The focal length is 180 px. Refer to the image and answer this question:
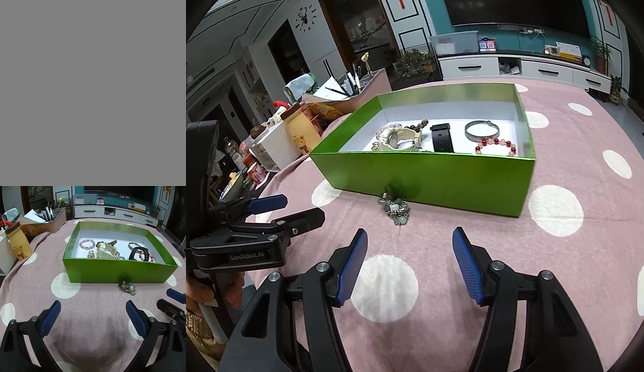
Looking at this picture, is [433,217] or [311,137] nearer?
[433,217]

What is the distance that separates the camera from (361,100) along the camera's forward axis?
46.8 centimetres

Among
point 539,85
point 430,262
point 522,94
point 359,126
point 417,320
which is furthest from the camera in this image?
point 539,85

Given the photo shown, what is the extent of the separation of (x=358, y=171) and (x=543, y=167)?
0.773ft

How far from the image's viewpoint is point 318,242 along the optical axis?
0.20 meters

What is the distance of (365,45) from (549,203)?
14.577ft

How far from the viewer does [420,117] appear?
345 mm

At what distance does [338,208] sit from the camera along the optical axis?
0.780ft

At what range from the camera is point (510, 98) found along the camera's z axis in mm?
242

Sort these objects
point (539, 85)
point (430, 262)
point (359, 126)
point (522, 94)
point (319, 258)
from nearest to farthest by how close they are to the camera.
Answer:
point (430, 262), point (319, 258), point (359, 126), point (522, 94), point (539, 85)

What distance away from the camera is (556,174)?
17.5 cm

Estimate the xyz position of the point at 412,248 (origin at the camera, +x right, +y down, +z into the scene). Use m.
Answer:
(-0.002, 0.062, 0.169)

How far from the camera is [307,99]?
16.07 inches

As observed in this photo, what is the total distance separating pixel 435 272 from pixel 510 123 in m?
0.26

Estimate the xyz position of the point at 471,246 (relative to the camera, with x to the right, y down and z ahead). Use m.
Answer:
(0.033, 0.034, 0.095)

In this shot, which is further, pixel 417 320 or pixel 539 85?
pixel 539 85

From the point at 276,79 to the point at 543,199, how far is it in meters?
4.11

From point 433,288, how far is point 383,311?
5.1cm

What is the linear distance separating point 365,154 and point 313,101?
408mm

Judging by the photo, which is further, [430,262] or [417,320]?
[430,262]

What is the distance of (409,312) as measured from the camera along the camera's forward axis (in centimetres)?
12.5

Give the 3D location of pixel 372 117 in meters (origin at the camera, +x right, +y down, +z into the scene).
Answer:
(-0.086, -0.138, 0.339)

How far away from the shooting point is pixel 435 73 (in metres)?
1.72
